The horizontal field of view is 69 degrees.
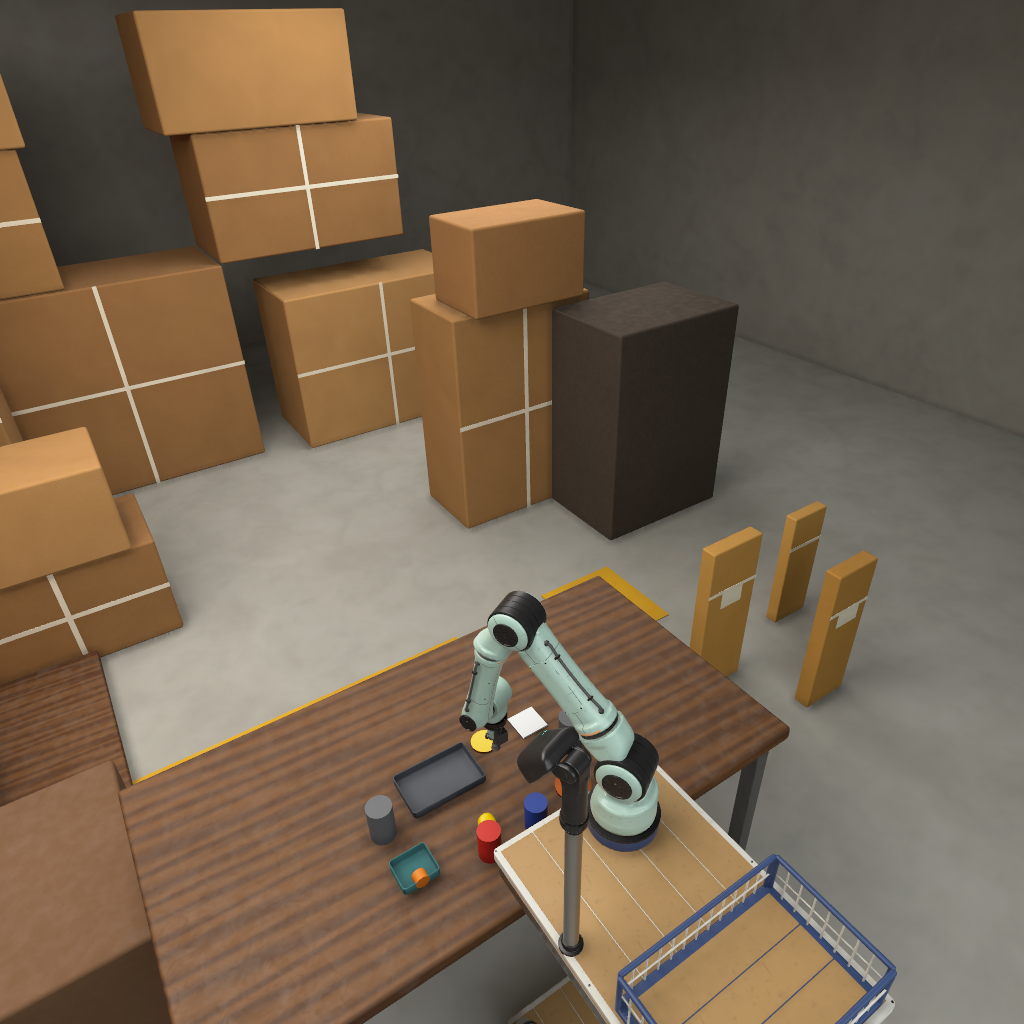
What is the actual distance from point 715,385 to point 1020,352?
255.0 centimetres

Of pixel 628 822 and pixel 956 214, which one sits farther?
pixel 956 214

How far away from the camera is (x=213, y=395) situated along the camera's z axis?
5.06m

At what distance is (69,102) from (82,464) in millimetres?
4230

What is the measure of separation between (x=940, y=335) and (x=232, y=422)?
5.25 m

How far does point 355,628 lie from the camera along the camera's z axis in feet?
12.42

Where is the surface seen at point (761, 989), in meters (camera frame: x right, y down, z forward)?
(0.474, 0.908, 1.408)

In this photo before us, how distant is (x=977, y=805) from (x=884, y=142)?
15.642ft

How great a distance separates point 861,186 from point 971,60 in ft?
3.37

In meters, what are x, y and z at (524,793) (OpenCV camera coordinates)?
(0.034, 0.761, 2.001)

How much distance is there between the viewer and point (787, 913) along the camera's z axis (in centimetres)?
152.7

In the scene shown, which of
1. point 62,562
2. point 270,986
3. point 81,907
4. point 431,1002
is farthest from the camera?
point 62,562

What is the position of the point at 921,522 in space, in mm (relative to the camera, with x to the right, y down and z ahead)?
(2458, 63, 4443)

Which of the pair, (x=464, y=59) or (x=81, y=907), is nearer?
(x=81, y=907)

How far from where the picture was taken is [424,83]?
7189 millimetres

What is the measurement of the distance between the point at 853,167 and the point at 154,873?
6.34 meters

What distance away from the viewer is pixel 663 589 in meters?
3.98

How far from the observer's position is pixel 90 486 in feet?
10.64

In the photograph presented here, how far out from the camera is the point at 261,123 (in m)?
4.49

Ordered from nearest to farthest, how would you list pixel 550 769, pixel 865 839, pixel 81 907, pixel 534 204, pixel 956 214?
1. pixel 550 769
2. pixel 81 907
3. pixel 865 839
4. pixel 534 204
5. pixel 956 214

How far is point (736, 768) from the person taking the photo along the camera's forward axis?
207.3 cm

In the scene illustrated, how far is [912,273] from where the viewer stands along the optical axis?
5.60 meters

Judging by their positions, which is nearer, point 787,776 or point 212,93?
point 787,776
